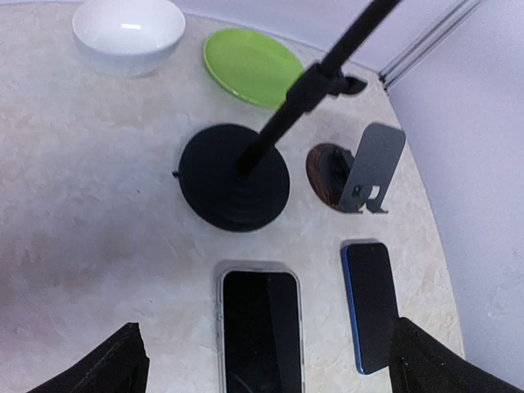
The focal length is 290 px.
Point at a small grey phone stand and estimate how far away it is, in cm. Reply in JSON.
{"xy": [379, 147], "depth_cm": 28.5}
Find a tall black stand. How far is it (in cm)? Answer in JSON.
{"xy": [233, 175], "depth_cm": 27.1}
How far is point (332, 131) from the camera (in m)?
0.386
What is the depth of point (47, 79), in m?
0.231
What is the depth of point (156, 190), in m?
0.245
